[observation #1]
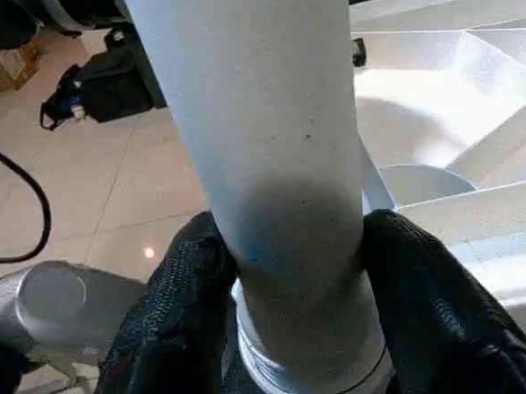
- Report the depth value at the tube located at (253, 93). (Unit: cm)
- 6.3 cm.
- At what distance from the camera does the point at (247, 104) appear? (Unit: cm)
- 6.4 cm.
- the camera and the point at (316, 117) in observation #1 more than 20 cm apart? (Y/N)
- N.
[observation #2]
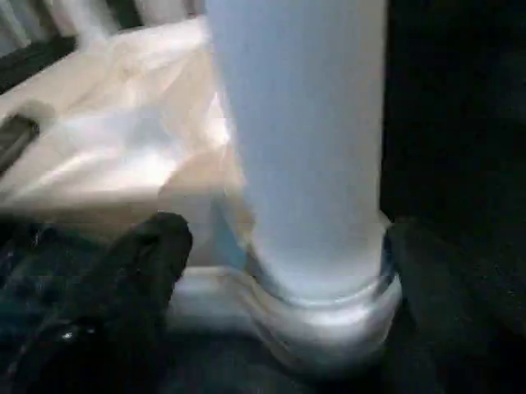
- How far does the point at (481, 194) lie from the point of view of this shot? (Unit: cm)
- 18.4 cm.
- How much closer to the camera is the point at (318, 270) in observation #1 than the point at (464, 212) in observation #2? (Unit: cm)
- 9.1 cm.
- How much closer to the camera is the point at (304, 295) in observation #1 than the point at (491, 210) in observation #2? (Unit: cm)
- 8.5 cm.
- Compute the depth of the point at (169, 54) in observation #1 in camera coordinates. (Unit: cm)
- 6.3 cm.
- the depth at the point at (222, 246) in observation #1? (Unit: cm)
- 8.9 cm.
